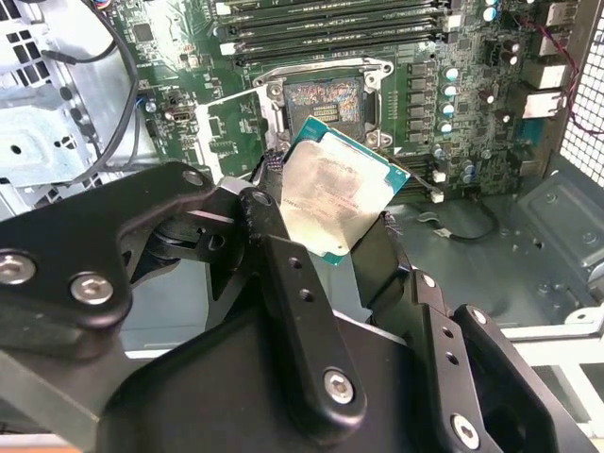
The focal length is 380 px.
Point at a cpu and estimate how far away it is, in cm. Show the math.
Pixel: (340, 193)
Opposite edges: (283, 165), (375, 221)
Size in the image = √((375 − 283)² + (221 − 165)²) = 108 px
True size ≈ 4.2 cm
Distance from the camera = focal length × true size ÷ size in the image = 380 × 4.2 ÷ 108 = 14.8 cm
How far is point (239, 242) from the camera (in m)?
0.107
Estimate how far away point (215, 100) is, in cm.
28.5
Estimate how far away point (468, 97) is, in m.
0.280
